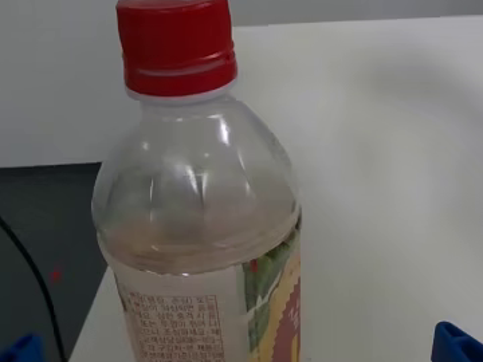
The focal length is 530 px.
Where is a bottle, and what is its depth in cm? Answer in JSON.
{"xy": [200, 227], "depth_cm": 14.7}
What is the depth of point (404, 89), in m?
0.631
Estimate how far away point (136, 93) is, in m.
0.143
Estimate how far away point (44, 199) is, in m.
1.912
